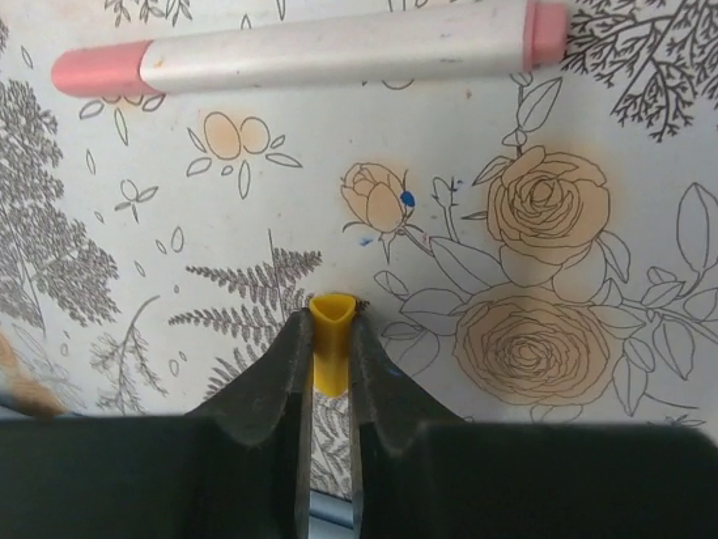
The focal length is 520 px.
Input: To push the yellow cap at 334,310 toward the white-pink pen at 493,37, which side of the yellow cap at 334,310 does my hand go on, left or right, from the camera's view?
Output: left
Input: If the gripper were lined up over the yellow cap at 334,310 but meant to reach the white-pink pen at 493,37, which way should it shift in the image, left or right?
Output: right
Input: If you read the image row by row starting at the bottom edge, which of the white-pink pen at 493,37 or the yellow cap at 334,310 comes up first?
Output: the yellow cap
